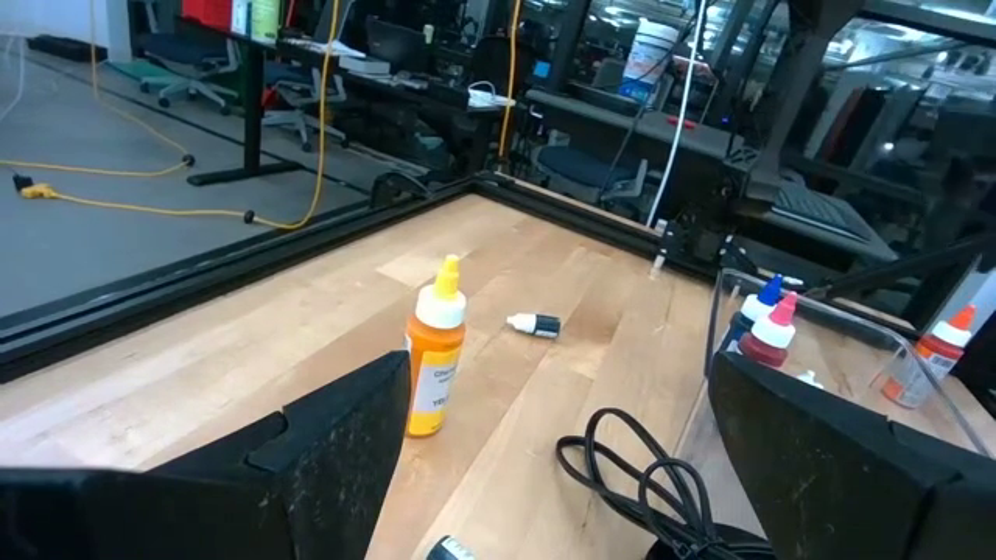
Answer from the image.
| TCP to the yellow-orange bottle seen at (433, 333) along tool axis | 16.9 centimetres |
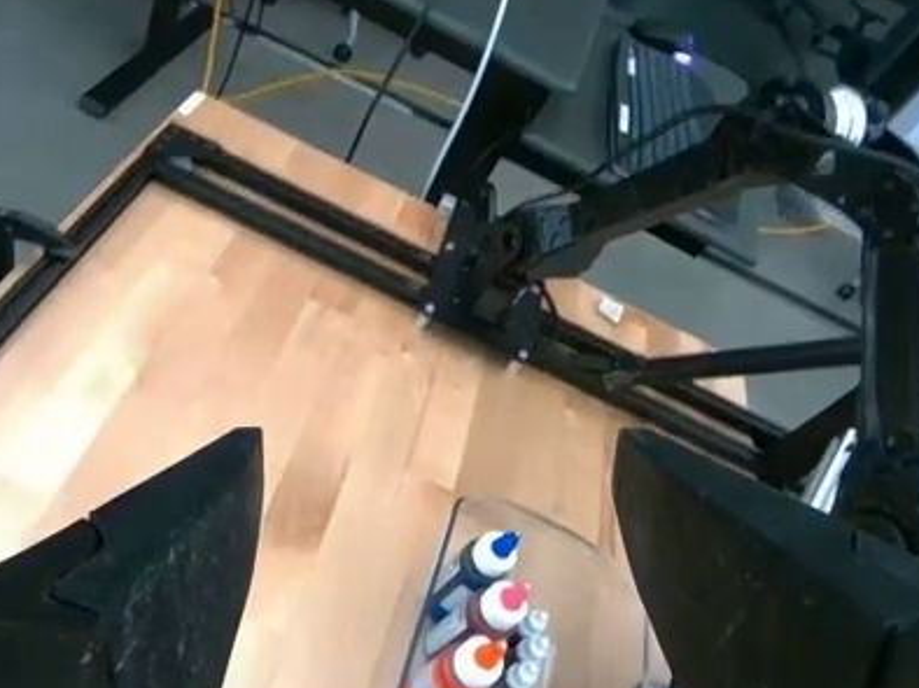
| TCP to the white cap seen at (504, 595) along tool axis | 30.0 centimetres |
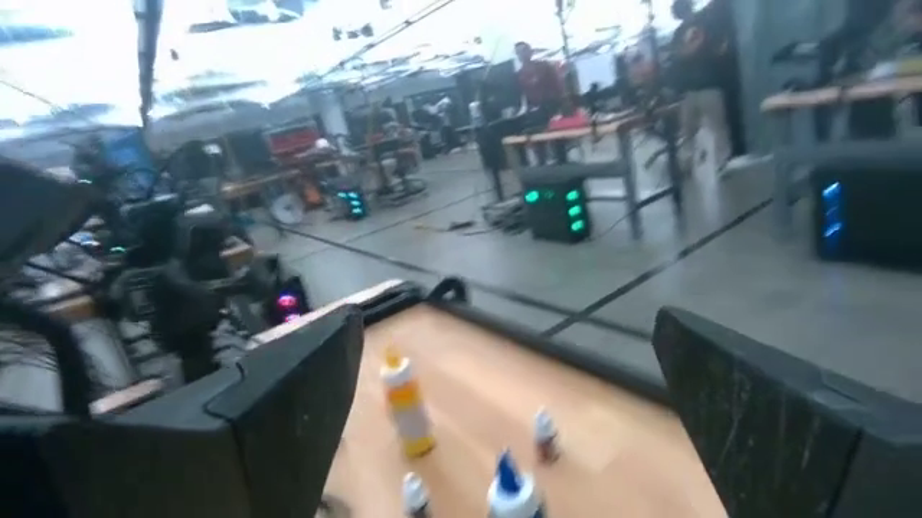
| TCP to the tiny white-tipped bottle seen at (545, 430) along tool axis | 23.4 centimetres |
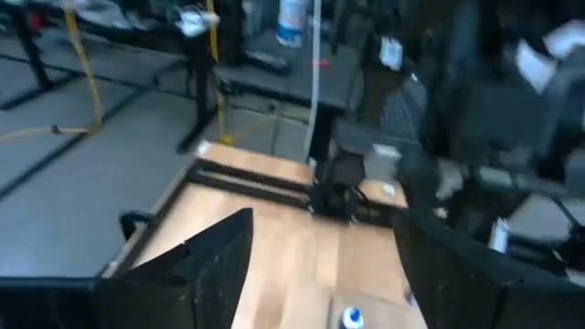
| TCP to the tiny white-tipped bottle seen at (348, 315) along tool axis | 24.9 centimetres |
